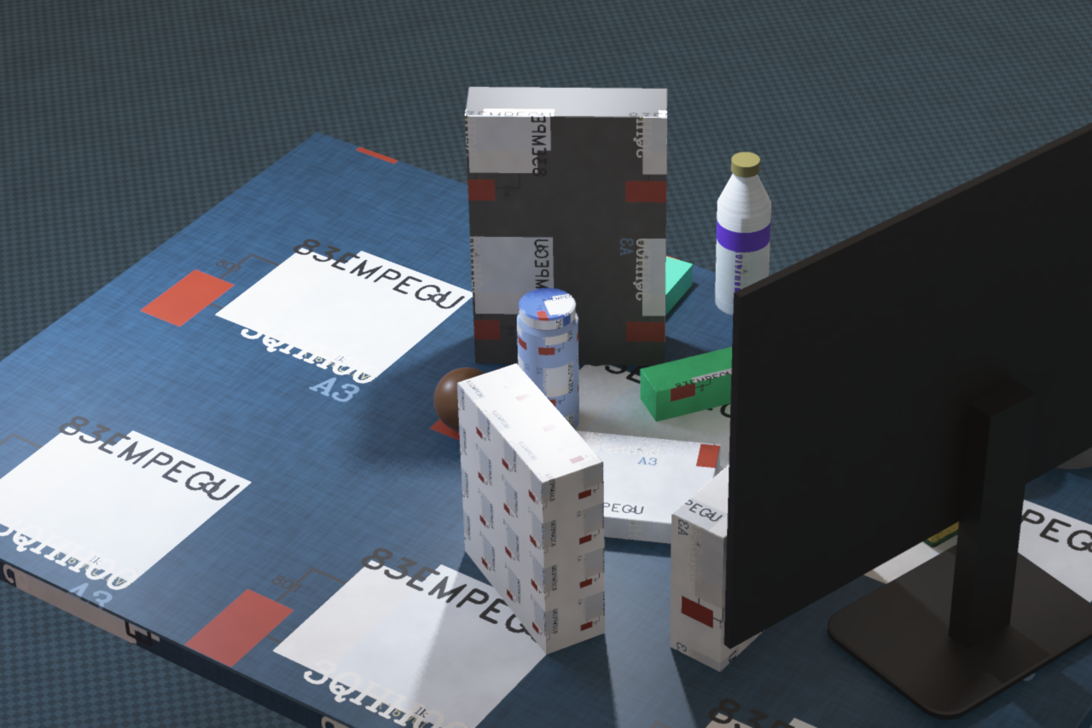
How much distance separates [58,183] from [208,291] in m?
1.602

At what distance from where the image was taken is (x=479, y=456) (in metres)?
2.523

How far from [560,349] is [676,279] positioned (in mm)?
292

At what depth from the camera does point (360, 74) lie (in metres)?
4.800

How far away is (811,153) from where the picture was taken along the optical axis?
14.972ft

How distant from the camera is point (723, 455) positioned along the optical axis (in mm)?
2754

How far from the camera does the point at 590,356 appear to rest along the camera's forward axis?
2875 mm

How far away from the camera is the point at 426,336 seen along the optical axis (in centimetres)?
293.0

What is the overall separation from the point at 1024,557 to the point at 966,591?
0.521 feet

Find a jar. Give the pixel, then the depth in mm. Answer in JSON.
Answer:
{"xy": [551, 348], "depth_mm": 2705}

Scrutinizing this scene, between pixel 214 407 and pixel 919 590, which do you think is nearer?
pixel 919 590

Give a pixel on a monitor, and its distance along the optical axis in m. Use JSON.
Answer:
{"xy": [919, 430], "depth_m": 2.329}

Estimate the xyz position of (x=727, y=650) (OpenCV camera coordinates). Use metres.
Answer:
(0.166, 0.263, 2.492)

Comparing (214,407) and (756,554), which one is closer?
(756,554)

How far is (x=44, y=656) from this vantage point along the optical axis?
11.789 feet

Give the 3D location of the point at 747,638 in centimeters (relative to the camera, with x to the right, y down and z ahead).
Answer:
(17.2, 23.4, 231.6)

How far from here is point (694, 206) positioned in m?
4.438

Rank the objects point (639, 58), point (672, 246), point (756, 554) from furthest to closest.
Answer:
point (639, 58) > point (672, 246) > point (756, 554)

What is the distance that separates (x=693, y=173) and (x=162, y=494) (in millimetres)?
1956
